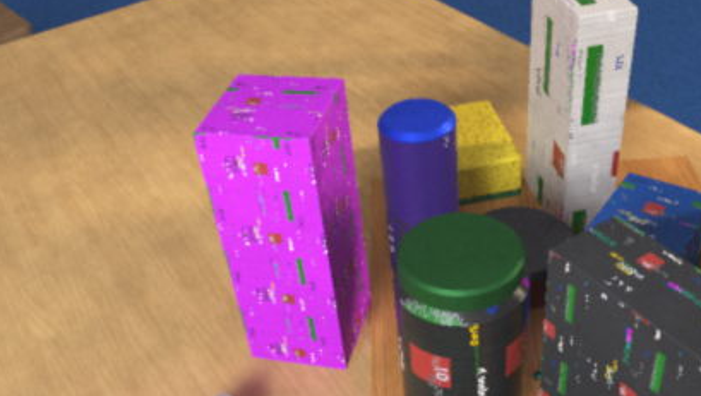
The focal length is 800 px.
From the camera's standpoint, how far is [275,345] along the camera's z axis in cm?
54.6

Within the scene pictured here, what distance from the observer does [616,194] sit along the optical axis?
55.9 cm

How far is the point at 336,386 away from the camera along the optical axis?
532 millimetres

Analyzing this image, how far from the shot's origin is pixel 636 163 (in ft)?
2.291

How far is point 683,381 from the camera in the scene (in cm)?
31.9
